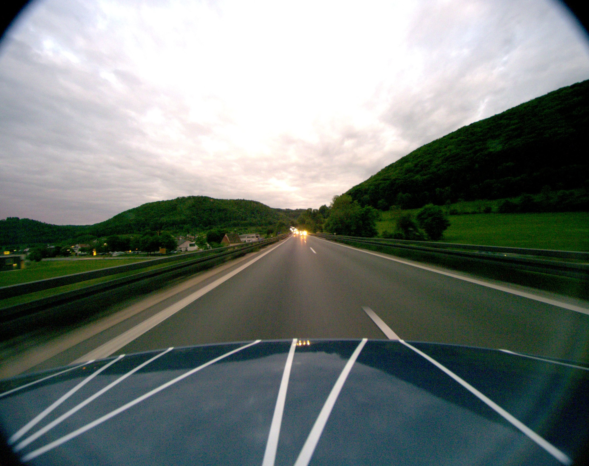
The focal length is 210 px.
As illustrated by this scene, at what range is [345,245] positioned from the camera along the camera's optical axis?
83.5ft

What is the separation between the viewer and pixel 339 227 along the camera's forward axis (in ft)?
212

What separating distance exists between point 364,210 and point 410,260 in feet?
182

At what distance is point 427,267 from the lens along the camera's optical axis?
9.31 m

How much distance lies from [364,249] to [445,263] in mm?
10833

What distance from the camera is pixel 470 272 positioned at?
23.7 ft

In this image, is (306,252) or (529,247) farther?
(529,247)

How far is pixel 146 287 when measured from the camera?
522 cm

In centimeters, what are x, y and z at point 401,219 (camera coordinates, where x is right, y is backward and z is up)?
(3929, -7645, 583)

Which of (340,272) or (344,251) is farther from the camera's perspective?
(344,251)

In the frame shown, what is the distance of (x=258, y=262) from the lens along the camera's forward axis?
12530 millimetres

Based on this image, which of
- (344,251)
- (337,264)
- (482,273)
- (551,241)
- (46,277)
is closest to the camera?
(482,273)

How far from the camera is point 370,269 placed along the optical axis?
30.6ft

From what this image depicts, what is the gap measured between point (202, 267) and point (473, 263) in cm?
969

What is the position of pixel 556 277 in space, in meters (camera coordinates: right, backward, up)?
(5.81, -4.61, -0.94)

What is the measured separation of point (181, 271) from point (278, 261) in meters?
6.17

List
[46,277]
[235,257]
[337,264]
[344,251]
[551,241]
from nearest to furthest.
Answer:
[337,264]
[235,257]
[344,251]
[46,277]
[551,241]

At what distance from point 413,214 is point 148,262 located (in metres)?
97.9

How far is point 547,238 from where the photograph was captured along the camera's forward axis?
6500 centimetres

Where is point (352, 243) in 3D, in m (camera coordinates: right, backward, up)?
(5.99, -21.95, -0.89)

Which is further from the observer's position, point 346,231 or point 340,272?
point 346,231

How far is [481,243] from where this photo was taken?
227 feet

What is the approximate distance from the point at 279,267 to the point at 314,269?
5.74 ft
